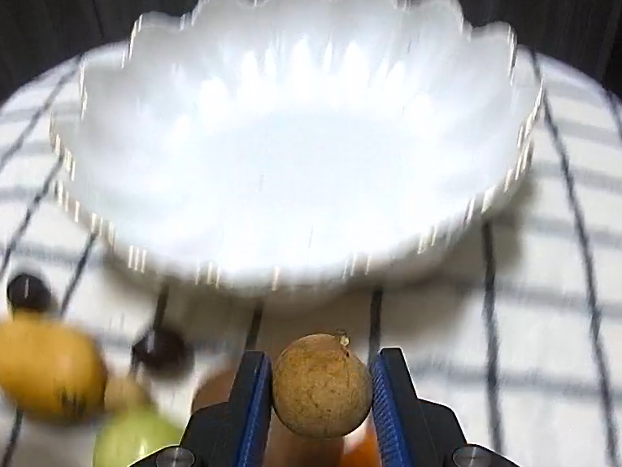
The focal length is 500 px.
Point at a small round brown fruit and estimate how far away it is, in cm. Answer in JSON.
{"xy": [319, 379], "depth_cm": 11.1}
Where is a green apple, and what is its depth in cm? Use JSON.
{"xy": [133, 434], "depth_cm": 17.2}
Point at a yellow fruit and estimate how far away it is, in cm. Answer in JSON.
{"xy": [48, 364], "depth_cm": 20.0}
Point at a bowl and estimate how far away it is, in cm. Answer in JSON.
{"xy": [296, 141], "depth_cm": 33.3}
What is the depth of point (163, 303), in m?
0.26
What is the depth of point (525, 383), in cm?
21.9
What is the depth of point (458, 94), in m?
0.32
